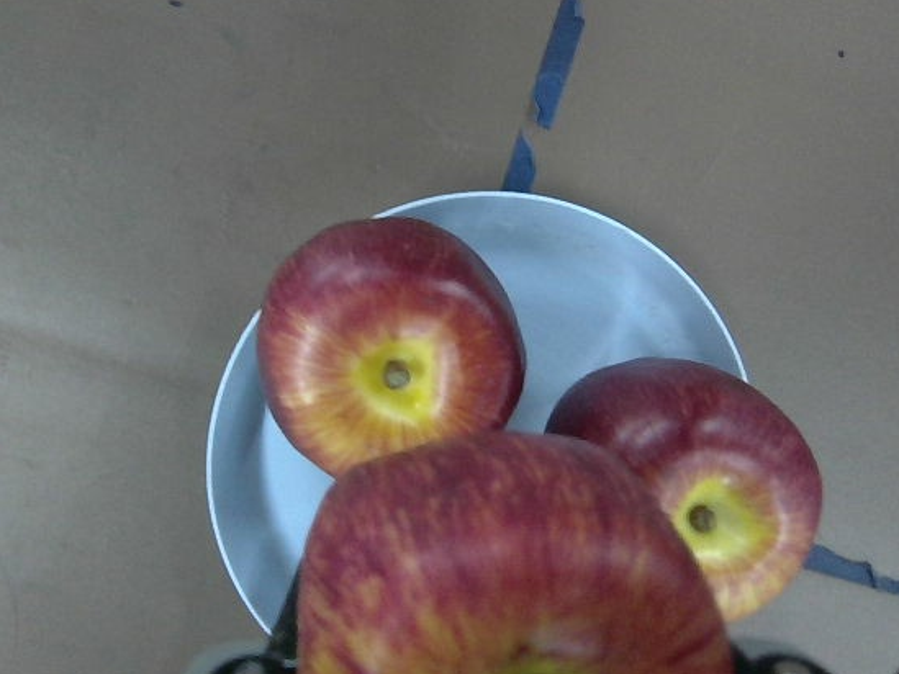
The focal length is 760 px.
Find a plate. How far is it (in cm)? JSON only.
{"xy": [600, 300], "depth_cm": 25.9}
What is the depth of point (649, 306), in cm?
25.9
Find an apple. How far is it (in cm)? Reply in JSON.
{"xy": [490, 570], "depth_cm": 10.4}
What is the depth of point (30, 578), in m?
0.269
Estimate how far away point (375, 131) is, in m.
0.257
